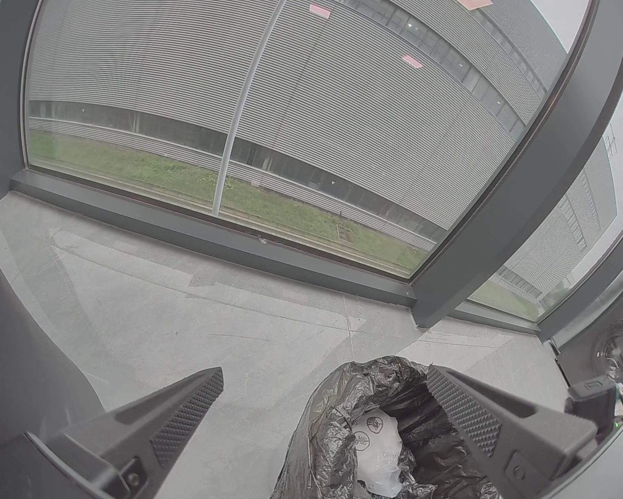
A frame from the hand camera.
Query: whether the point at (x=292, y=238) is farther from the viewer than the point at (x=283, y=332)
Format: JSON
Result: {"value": true}
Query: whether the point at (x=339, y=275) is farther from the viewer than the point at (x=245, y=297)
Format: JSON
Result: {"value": true}
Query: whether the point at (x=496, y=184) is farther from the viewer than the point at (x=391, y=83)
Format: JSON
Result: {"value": true}
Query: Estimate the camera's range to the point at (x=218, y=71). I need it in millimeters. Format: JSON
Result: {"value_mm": 343}
